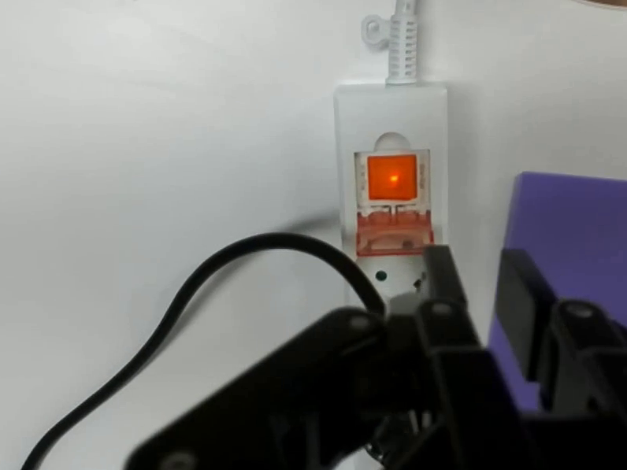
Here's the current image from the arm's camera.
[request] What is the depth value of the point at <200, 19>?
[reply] Around 27.4 centimeters.
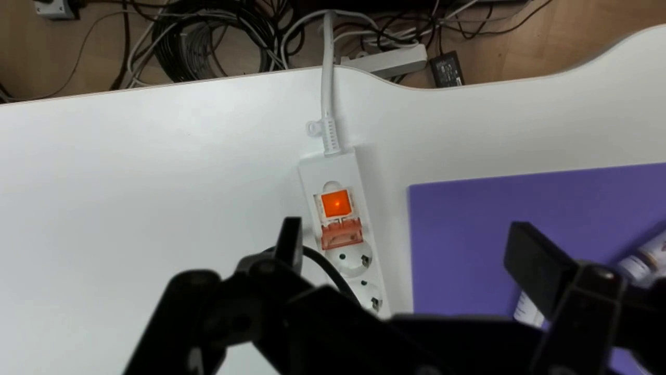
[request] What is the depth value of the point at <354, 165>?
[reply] Around 30.2 centimeters.
